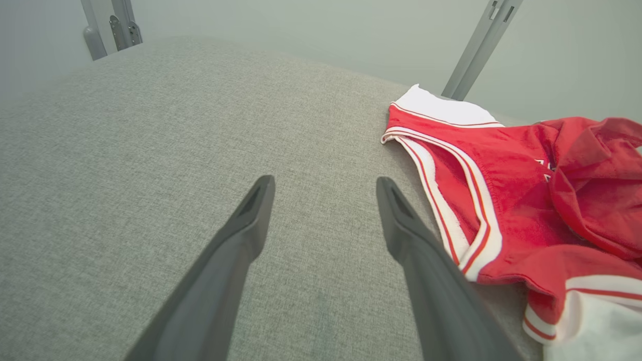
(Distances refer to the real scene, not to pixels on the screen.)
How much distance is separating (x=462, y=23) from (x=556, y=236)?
1.987 ft

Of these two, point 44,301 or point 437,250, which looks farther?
point 44,301

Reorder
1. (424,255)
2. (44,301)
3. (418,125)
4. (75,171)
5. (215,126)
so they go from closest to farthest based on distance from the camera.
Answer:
(424,255) → (44,301) → (75,171) → (215,126) → (418,125)

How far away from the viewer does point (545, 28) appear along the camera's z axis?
0.57 meters

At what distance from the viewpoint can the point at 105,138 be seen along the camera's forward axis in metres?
0.21

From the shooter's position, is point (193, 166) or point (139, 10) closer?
point (193, 166)

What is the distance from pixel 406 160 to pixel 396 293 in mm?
133

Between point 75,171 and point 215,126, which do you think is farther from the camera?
point 215,126

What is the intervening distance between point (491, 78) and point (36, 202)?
0.89 m

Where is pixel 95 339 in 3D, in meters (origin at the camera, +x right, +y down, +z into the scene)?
(-0.123, 0.087, 0.132)

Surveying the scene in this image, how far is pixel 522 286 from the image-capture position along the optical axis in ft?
0.60

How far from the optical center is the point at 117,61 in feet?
1.03

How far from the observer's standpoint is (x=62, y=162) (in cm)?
18.9

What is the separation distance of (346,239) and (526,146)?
0.798 feet

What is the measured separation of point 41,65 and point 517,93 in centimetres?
122.1

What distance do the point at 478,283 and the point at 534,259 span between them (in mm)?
41

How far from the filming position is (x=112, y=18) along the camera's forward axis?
703mm

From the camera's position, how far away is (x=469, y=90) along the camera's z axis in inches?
28.04

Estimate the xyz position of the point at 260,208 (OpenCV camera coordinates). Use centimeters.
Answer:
(-2.0, 0.9, 8.5)

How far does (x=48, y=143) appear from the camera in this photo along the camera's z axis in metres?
0.20

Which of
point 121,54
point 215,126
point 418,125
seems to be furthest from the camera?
point 121,54

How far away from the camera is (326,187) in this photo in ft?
0.70

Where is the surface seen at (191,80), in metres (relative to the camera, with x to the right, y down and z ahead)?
(-0.158, -0.122, 0.298)
